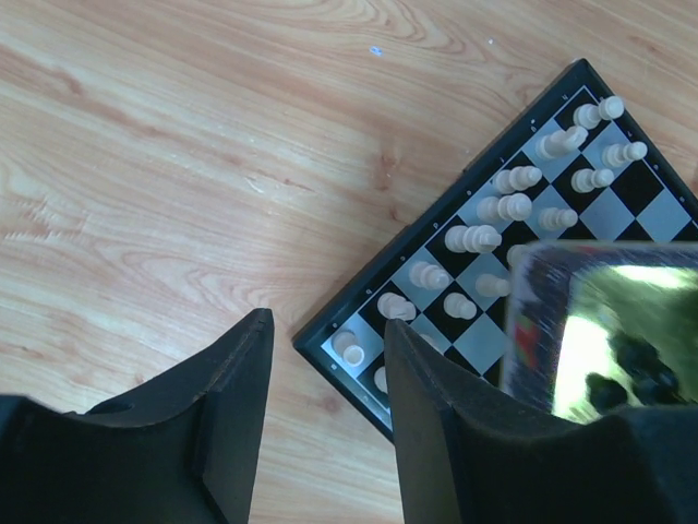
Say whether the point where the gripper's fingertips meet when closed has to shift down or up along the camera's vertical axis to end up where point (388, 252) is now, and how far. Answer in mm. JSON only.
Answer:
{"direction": "up", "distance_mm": 26}

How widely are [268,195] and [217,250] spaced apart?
0.050m

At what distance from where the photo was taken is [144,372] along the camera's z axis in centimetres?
30.9

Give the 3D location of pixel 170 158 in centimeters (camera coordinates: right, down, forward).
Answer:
(-11.7, -6.7, 30.3)

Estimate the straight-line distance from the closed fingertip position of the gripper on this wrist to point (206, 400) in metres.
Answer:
0.073

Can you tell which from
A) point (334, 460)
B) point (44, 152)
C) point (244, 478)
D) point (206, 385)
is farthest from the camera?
point (334, 460)

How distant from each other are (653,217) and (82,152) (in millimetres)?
395

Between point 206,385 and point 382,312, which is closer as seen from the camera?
point 206,385

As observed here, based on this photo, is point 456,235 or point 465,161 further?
point 465,161

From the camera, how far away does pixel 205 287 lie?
0.312 m

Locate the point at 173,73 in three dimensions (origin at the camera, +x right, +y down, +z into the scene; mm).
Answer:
(-114, -122, 301)

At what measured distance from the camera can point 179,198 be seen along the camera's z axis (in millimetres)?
306

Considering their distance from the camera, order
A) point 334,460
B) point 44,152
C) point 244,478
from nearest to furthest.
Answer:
1. point 244,478
2. point 44,152
3. point 334,460

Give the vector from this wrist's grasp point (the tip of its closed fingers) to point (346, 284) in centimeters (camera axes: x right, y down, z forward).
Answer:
(0.5, -0.5, 17.7)

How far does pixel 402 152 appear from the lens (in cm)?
32.9

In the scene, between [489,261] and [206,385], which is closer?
[206,385]

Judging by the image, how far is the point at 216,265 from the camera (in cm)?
31.2

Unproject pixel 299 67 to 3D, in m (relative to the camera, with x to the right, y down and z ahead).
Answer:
(-0.034, -0.130, 0.314)

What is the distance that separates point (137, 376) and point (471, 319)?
22.9cm

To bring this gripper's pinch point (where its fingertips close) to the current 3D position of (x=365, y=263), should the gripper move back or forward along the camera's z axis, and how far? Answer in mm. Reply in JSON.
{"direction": "forward", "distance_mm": 180}

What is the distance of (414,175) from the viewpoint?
0.331 m

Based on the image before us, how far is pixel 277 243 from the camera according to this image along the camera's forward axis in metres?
0.318

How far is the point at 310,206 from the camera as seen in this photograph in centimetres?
32.0

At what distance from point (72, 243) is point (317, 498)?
243 millimetres

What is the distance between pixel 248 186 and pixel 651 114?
0.991 ft

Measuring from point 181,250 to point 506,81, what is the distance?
0.836 feet

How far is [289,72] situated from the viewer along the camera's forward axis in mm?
313
